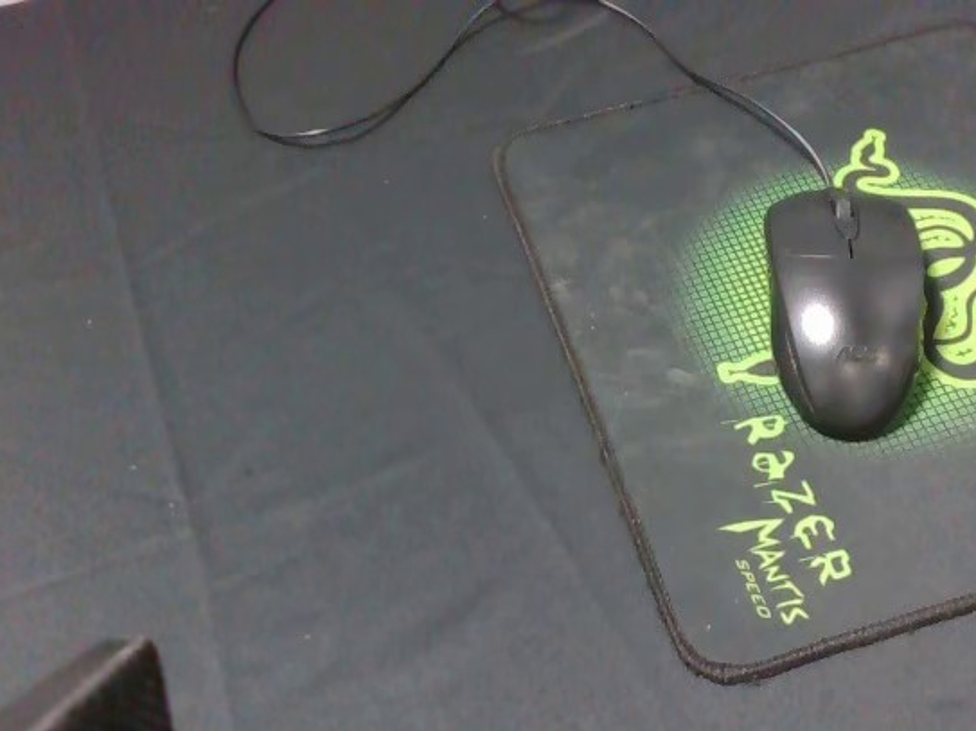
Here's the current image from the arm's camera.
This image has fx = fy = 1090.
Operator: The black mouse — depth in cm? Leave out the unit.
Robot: 40.2
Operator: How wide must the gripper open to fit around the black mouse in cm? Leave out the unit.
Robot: 5.3
